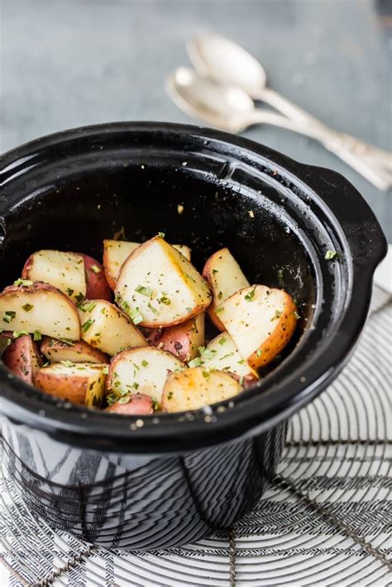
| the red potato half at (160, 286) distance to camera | 21.2 in |
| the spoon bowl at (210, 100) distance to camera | 35.2 in |
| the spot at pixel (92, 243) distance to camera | 23.0 in |
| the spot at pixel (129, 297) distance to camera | 21.5 in |
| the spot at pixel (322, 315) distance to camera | 19.2 in |
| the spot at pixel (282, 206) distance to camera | 21.3 in |
